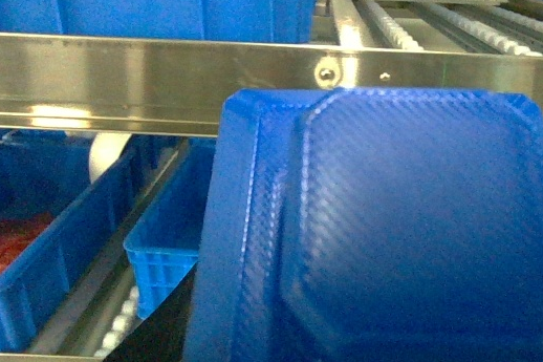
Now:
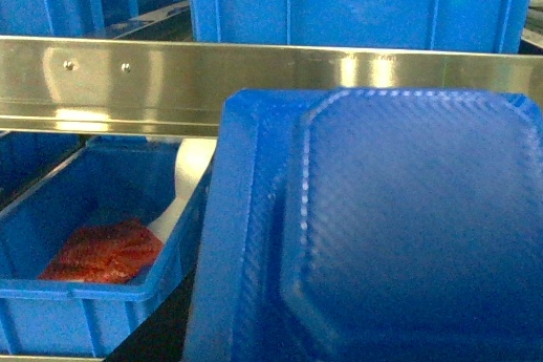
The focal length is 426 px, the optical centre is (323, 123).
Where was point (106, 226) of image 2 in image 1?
[14, 220]
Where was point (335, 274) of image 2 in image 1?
on the gripper
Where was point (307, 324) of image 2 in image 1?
on the gripper
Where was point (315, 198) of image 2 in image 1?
moved
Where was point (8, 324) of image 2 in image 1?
out of view
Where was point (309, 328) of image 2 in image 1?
on the gripper
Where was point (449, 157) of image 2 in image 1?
moved
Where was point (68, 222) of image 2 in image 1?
out of view
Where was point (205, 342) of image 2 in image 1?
on the gripper
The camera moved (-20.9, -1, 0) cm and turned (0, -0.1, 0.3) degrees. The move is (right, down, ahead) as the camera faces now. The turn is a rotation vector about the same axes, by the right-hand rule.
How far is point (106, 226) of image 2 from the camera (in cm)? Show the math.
Same point in image 1: (14, 220)
Lens distortion: small
With the camera's turn undone = (14, 220) rotated by (0, 0.1, -0.3) degrees = (16, 221)
Disparity in x = 16 - 106 = -90 px
Pixels from centre = 16 - 323 = -307 px
Depth = (focal length × move right - pixels from centre × move ahead) / disparity = (426 × (-20.9) - (-307) × 0) / (-90) = (-8903.4 - 0) / (-90) = -8903.4 / (-90) = 98.9 cm
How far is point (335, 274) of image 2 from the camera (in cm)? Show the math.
Same point in image 1: it moves with the camera, so can't triangulate
Depth by eye ≈ 6.1 cm
